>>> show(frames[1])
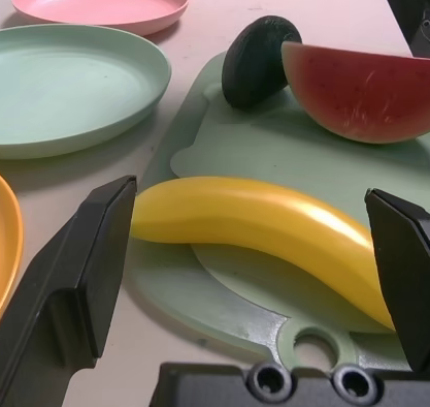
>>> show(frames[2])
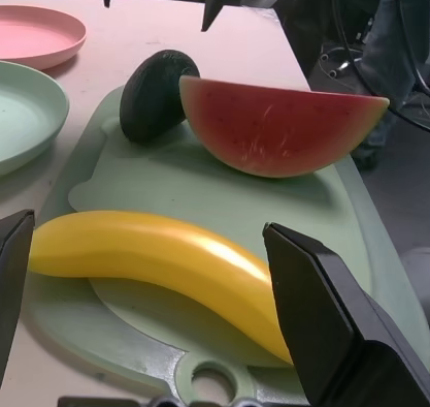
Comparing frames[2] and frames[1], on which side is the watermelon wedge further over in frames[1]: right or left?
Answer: right
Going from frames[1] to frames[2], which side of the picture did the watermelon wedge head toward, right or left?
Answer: left
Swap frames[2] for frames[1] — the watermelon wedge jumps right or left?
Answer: right
